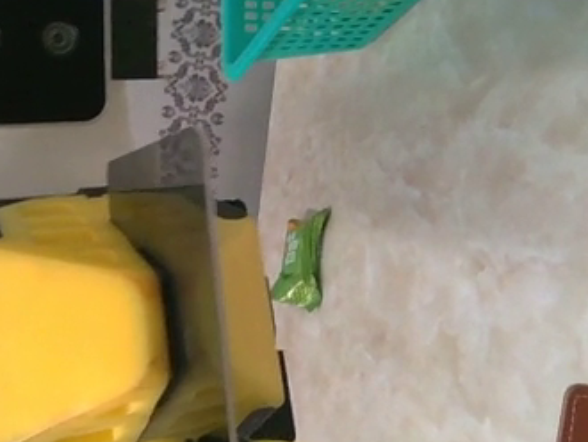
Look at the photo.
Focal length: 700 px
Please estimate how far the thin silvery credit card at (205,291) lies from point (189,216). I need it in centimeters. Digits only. 0.9
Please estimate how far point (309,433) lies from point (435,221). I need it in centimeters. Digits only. 23.4
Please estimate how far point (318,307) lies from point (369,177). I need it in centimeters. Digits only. 12.6
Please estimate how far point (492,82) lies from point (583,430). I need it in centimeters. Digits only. 22.5
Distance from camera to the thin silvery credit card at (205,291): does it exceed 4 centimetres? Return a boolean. true
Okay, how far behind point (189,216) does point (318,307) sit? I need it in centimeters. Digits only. 50.9
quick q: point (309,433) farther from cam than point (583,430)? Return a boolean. true
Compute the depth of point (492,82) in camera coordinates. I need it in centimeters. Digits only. 41.0
